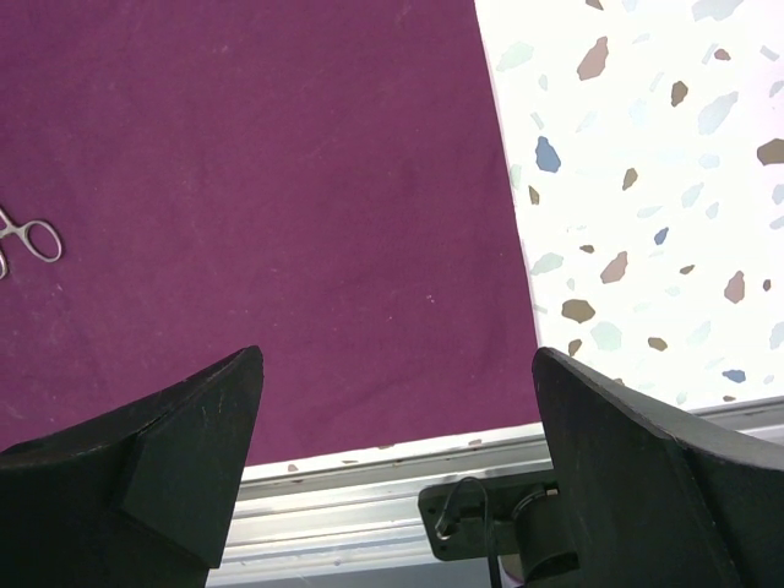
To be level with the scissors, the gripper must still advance 157 millimetres.
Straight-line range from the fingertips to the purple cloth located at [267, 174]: 187 millimetres.
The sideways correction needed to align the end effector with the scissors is 258 millimetres left.
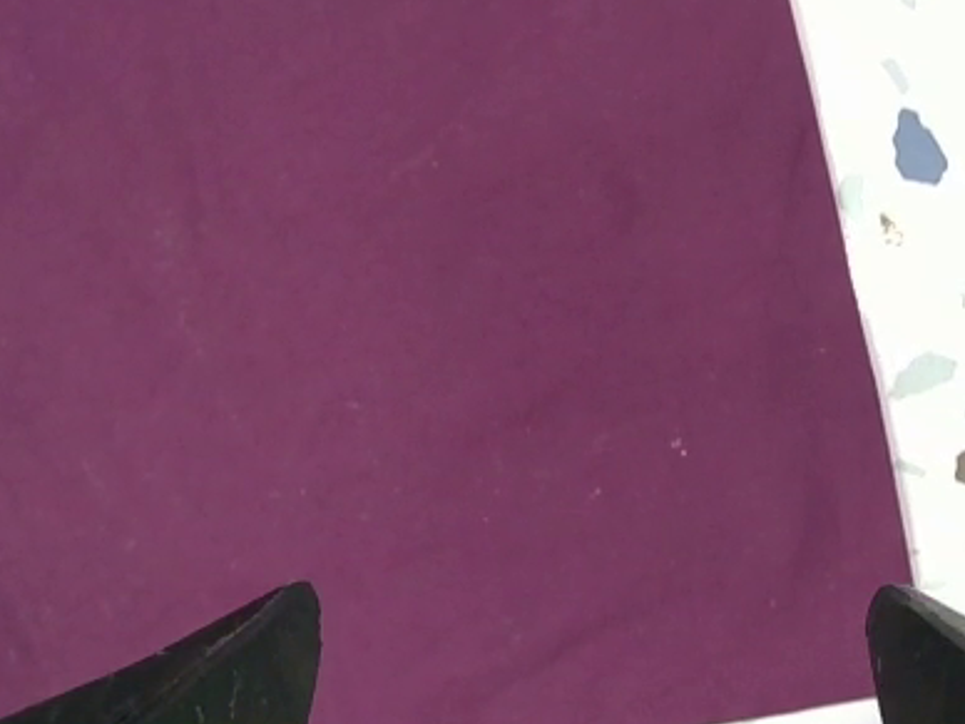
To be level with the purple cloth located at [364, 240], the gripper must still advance 157 millimetres.
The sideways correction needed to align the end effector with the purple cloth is 68 millimetres left.
